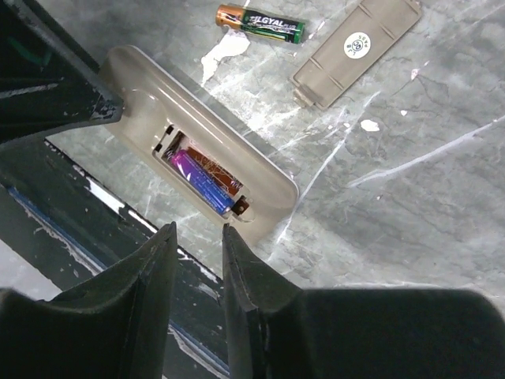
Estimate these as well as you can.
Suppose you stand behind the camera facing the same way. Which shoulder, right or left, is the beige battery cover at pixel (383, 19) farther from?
Left

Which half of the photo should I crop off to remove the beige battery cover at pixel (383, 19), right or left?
Right

